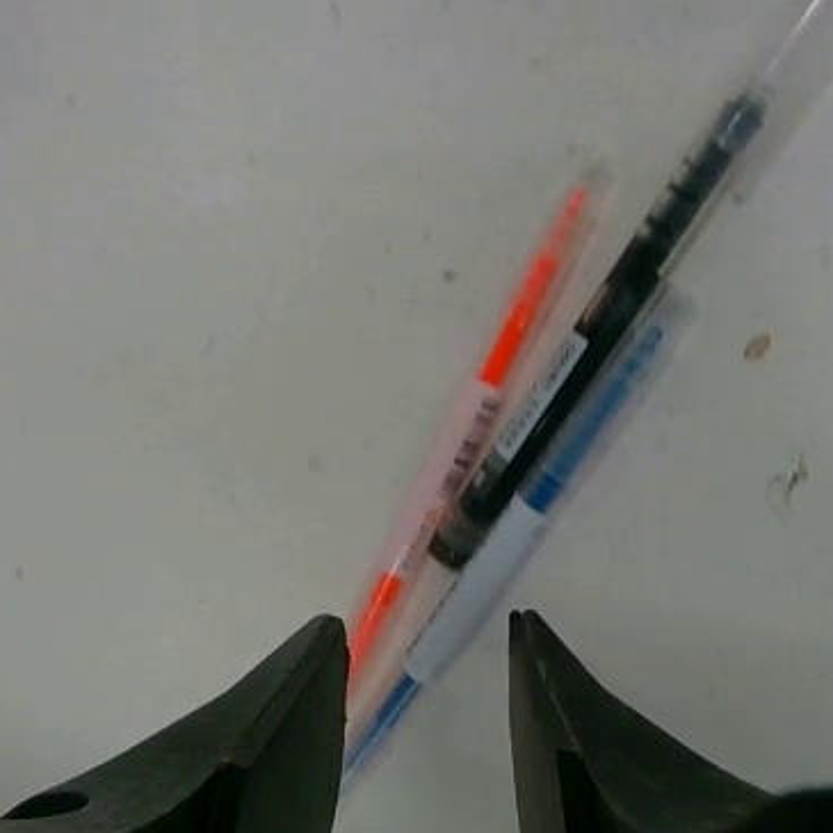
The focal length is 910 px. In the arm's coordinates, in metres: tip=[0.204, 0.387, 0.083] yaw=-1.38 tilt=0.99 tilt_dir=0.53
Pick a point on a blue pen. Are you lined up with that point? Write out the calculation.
Blue pen: pixel (512, 542)
Spot straight below the gripper: (551, 610)
Gap right in the picture ≈ -0.007 m
Gap up in the picture ≈ 0.016 m
Picture right, in the arm's axes = (cos(yaw), sin(yaw)) = (cos(-1.38), sin(-1.38)) = (0.190, -0.982)
Picture up, in the arm's axes = (-sin(yaw), cos(yaw)) = (0.982, 0.190)
Move = gap right · picture right + gap up · picture up = -0.007 · (0.190, -0.982) + 0.016 · (0.982, 0.190) = (0.014, 0.010) m
Goal = tip + move = (0.204, 0.387) + (0.014, 0.010) = (0.218, 0.397) m
Distance to move = √(0.014² + 0.010²) = 0.017 m
Lined up (within 0.02 m)? 0.017 < 0.02, so yes
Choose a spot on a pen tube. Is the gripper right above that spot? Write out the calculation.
Pen tube: pixel (831, 23)
Spot straight below the gripper: (551, 610)
Gap right in the picture ≈ 0.062 m
Gap up in the picture ≈ 0.111 m
Picture right, in the arm's axes = (cos(yaw), sin(yaw)) = (cos(-1.38), sin(-1.38)) = (0.190, -0.982)
Picture up, in the arm's axes = (-sin(yaw), cos(yaw)) = (0.982, 0.190)
Move = gap right · picture right + gap up · picture up = 0.062 · (0.190, -0.982) + 0.111 · (0.982, 0.190) = (0.121, -0.040) m
Goal = tip + move = (0.204, 0.387) + (0.121, -0.040) = (0.325, 0.347) m
Distance to move = √(0.121² + (-0.040)²) = 0.127 m
Lined up (within 0.02 m)? 0.127 ≥ 0.02, so no
